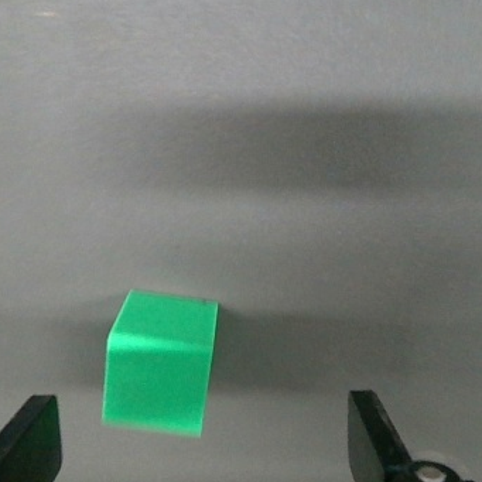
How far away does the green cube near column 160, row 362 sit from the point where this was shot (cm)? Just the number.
17.8
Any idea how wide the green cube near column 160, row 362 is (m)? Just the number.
0.034
